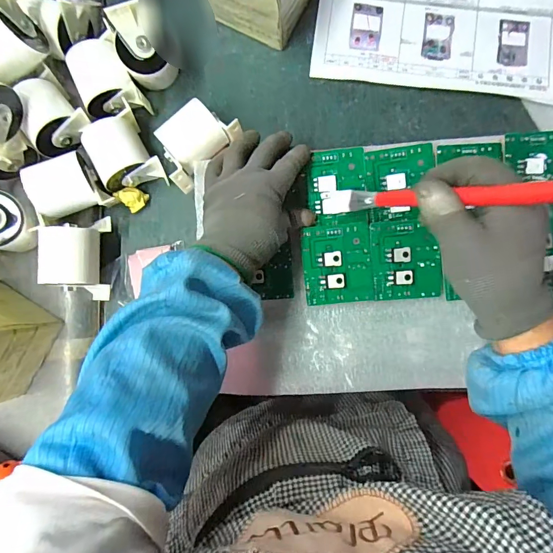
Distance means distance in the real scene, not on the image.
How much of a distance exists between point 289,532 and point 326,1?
22.23 inches

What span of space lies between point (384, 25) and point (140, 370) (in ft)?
1.609

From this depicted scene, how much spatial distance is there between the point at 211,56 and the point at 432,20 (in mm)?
280

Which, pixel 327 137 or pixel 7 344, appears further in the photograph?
pixel 327 137

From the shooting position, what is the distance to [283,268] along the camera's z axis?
1.386 feet

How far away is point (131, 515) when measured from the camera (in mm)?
230

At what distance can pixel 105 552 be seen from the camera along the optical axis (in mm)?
207

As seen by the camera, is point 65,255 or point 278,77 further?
point 278,77

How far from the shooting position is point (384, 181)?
1.387ft

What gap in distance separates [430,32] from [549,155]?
212 mm

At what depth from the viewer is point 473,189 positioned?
0.280 metres

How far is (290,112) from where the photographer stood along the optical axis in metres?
0.493

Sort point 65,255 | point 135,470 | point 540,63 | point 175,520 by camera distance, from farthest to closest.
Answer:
point 540,63
point 65,255
point 175,520
point 135,470

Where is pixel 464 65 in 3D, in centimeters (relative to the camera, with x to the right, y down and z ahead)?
(23.1, -25.9, 48.2)

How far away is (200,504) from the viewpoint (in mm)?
374

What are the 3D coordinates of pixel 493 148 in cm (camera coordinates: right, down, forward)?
(23.2, -13.7, 42.0)

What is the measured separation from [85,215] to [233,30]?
0.991 ft

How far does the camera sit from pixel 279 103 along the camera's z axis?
49.5 cm

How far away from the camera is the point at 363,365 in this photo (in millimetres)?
417

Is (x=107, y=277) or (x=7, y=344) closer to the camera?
(x=7, y=344)

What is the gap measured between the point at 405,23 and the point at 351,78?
0.098 meters

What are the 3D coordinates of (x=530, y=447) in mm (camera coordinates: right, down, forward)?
(188, 127, 292)

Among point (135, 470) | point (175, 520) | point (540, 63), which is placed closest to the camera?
point (135, 470)
